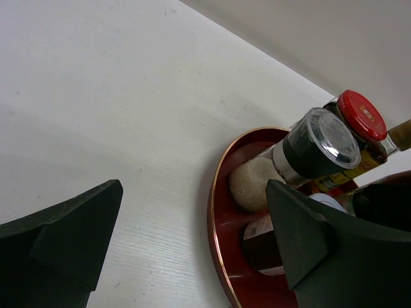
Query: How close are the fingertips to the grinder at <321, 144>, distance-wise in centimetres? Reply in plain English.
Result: The fingertips are 11.8 cm from the grinder at <321, 144>.
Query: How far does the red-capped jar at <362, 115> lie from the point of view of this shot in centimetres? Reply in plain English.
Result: 25.9 cm from the camera.
